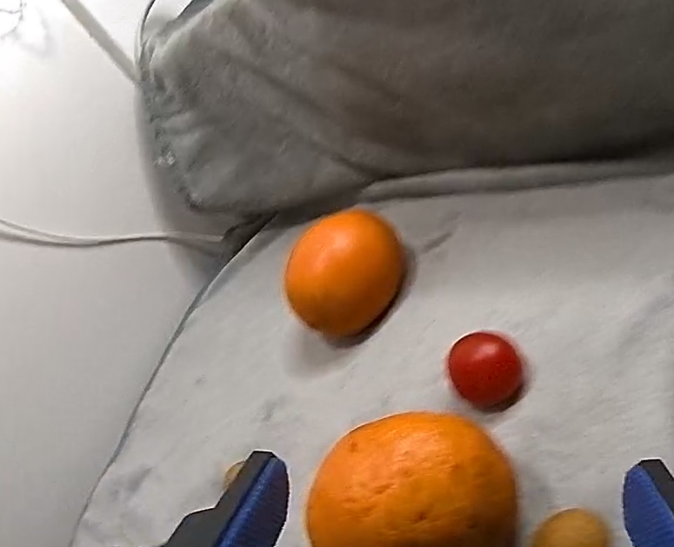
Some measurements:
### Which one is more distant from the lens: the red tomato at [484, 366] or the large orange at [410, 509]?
the red tomato

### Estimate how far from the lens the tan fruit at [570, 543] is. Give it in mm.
137 millimeters

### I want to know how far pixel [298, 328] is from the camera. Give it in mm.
353 millimeters

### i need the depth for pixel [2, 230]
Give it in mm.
385 millimeters

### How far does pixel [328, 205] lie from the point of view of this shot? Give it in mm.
434 millimeters

